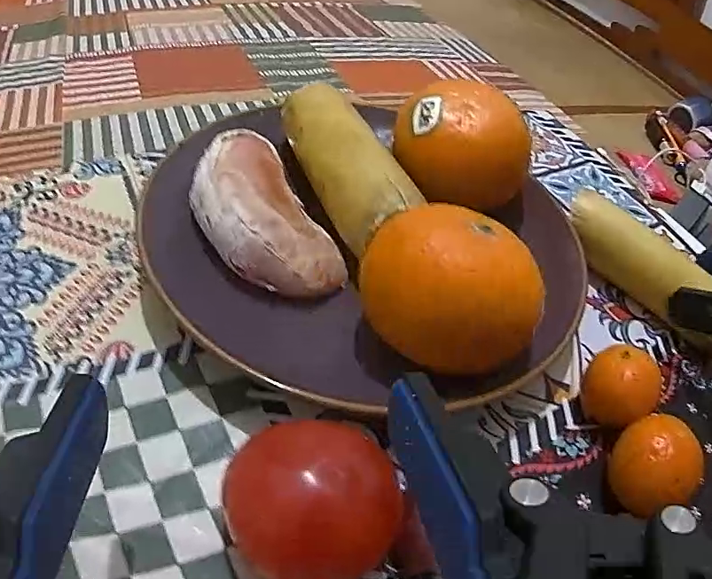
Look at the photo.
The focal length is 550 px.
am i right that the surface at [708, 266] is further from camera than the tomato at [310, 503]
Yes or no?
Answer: Yes
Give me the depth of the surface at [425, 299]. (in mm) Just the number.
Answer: 159
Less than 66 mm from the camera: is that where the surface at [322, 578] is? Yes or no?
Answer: No
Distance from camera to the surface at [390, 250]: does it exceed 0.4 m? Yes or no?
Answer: No
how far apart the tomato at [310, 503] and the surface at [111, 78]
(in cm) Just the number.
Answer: 75.0
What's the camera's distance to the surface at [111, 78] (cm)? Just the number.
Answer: 68.8
